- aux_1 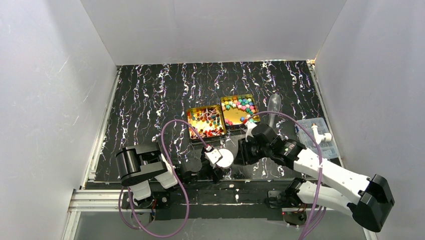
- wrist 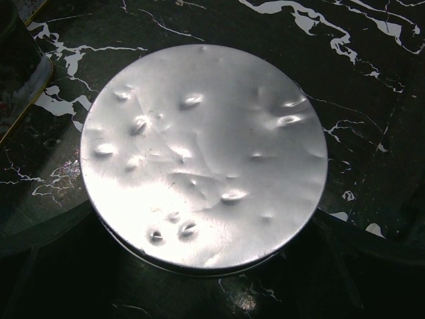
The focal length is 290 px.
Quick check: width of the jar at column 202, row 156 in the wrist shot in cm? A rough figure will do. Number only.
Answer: 8
